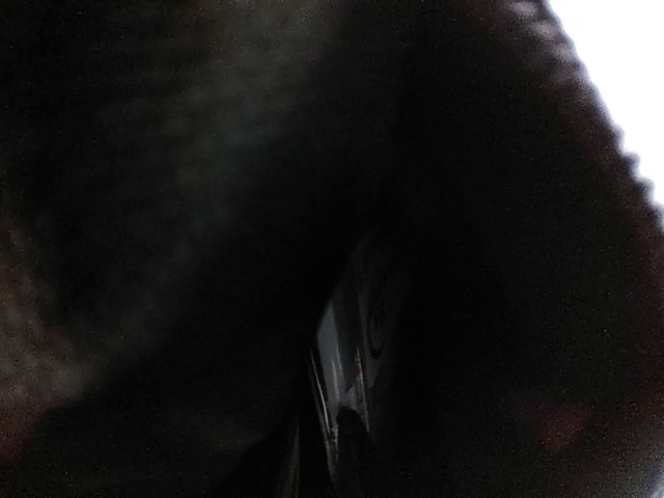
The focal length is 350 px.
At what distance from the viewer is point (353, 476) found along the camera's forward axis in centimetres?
6.2
